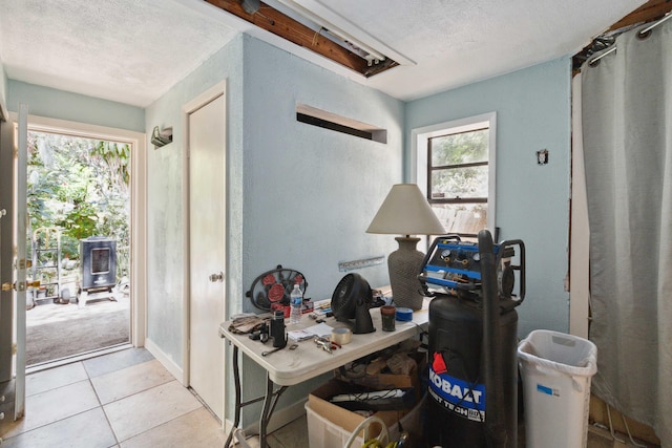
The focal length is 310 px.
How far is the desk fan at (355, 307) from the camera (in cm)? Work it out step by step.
Opposite edges: (355, 272), (355, 333)
Physical span ≈ 33.0 cm
Apparent span = 333 - 272 = 61 px
Distance from the camera = focal length · physical span / apparent span = 310 · 33.0 / 61 = 167.7 cm
